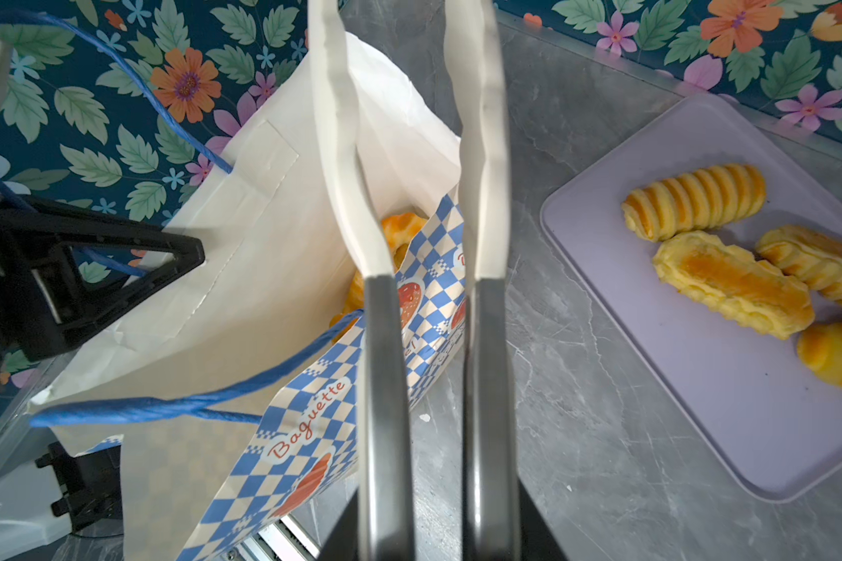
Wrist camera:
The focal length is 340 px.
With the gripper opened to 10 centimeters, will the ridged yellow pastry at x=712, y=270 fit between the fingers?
Yes.
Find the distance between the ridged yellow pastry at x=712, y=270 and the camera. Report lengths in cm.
35.8
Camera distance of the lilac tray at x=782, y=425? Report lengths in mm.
351
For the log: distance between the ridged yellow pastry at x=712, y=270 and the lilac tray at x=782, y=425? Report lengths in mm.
167
